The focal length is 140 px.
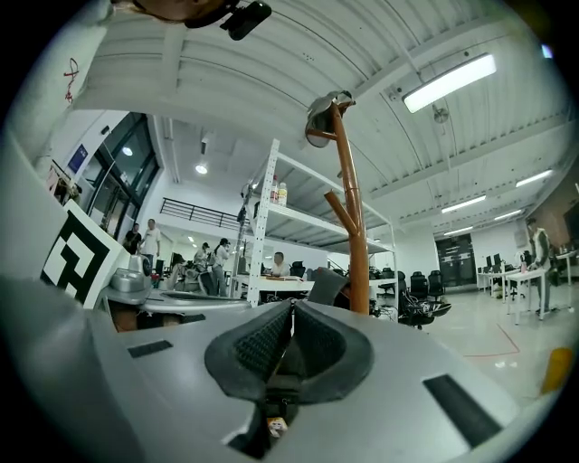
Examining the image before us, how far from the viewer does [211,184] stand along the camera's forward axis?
18.231ft

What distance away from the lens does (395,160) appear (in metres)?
1.841

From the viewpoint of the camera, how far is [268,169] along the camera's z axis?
2.588 feet

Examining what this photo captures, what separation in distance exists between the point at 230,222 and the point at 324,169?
16.267ft

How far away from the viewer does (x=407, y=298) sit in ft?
5.184

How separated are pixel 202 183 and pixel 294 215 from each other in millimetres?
6554

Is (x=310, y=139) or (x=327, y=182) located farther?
(x=327, y=182)

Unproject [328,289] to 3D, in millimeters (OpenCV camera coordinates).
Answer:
(61, 95, 220)

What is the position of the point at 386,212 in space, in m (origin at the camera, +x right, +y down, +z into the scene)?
(2.726, -0.615, 3.494)

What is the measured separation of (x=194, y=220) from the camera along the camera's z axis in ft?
16.675

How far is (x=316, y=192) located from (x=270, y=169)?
0.606m

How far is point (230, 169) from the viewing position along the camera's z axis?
15.339 ft

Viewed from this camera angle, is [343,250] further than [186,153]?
No

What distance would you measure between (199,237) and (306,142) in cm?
572.9

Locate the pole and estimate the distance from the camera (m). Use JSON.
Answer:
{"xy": [355, 217], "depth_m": 0.231}

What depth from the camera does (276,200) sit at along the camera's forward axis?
79.3 centimetres

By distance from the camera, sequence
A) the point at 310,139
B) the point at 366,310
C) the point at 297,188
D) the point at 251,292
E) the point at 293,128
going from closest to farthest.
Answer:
1. the point at 366,310
2. the point at 310,139
3. the point at 251,292
4. the point at 297,188
5. the point at 293,128

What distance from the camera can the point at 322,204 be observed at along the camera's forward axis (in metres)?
1.516
